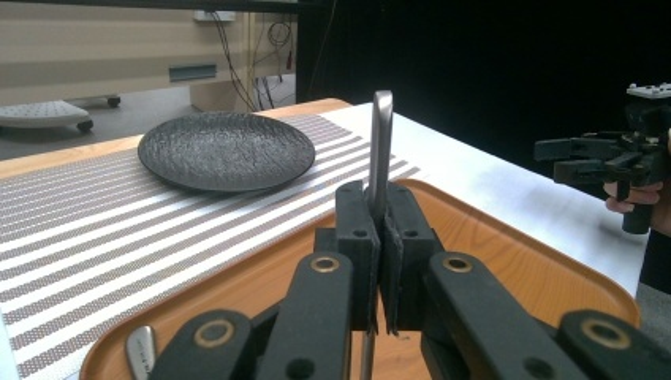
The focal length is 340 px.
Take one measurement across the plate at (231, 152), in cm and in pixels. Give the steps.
True size ≈ 20.3 cm
Opposite edges: (138, 152), (314, 152)
Apparent size = 314 − 138 = 176 px
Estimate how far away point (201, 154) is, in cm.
42.2
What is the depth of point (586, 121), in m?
0.887
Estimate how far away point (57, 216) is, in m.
0.312
